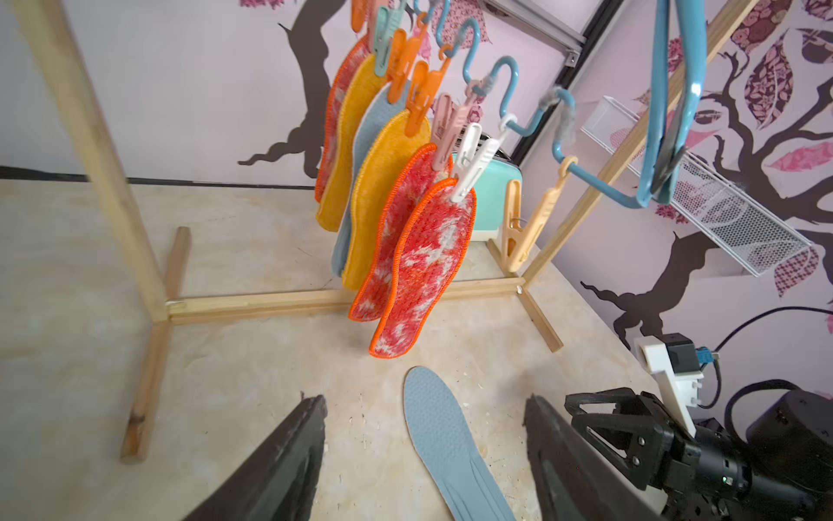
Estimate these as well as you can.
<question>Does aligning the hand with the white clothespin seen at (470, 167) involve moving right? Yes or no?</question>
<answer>Yes.</answer>
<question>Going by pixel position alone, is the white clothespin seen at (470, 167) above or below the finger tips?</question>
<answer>Above.</answer>
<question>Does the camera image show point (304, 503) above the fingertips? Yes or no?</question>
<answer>No.</answer>
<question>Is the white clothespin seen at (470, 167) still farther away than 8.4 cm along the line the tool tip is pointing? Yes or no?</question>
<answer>Yes.</answer>
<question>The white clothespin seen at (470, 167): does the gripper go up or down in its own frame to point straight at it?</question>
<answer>Up.</answer>
